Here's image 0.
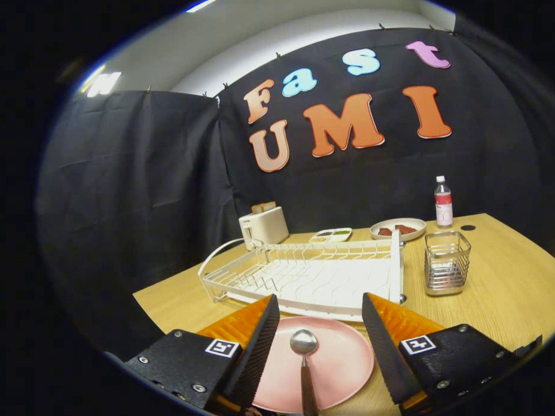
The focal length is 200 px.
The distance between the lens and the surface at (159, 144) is 38.9 inches.
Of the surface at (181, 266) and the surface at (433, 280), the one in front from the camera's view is the surface at (433, 280).
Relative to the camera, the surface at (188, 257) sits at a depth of 40.1 inches.
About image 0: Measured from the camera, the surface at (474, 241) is 11.4 inches away.
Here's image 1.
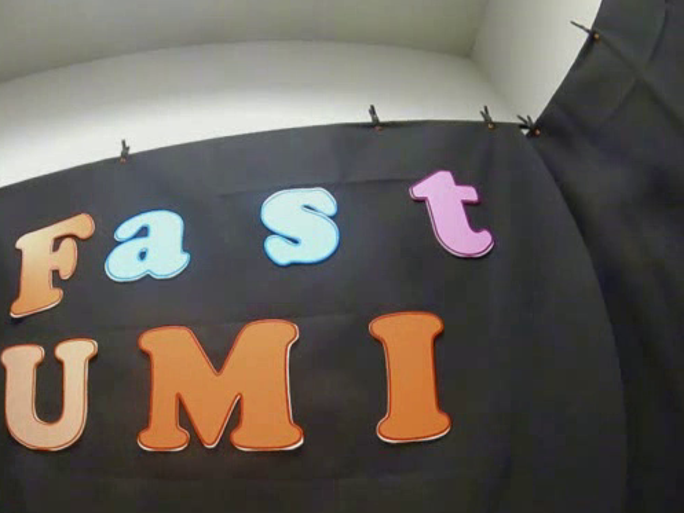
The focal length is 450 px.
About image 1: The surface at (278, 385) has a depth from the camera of 33.4 inches.
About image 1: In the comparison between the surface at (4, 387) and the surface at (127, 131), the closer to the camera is the surface at (4, 387).
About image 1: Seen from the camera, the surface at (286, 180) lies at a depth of 46.2 inches.
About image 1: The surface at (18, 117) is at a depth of 61.5 inches.
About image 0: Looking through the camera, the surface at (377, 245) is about 14.9 inches away.
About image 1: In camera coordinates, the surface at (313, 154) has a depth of 48.7 inches.
